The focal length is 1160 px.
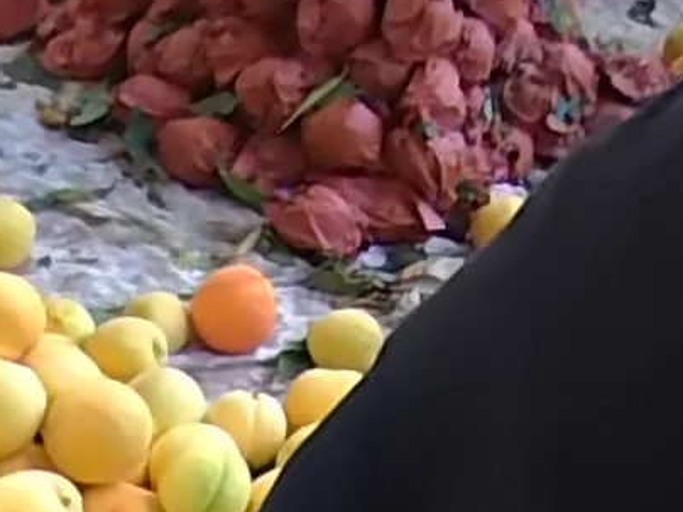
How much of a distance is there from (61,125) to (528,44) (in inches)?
21.92

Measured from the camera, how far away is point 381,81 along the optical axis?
1237 millimetres

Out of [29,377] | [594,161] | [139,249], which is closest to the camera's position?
[594,161]

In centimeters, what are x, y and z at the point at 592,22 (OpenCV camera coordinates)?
(40.4, -37.8, 194.7)

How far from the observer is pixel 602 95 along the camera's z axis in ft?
4.864

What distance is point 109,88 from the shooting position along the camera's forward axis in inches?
53.18

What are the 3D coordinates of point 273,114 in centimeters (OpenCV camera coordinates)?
(-7.1, -14.5, 118.8)

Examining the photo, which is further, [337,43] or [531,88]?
[531,88]

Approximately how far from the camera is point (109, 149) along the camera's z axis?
1.304 meters

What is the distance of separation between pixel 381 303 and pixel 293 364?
0.449 ft

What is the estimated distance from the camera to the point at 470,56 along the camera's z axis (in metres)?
1.309

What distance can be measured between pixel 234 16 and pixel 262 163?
0.184m

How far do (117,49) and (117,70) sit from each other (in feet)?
0.126

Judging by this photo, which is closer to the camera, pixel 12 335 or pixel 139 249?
pixel 12 335

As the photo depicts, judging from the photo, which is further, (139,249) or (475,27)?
(475,27)

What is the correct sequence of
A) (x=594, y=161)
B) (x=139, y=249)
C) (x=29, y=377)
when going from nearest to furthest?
(x=594, y=161), (x=29, y=377), (x=139, y=249)

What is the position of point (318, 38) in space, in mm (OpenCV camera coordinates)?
(-25, -232, 1246)

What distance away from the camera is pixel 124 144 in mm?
1304

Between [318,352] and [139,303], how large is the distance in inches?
6.66

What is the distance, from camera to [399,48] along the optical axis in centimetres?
123.6

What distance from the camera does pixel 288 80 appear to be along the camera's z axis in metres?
1.184

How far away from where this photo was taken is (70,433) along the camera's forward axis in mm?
796

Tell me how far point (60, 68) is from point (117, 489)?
742mm
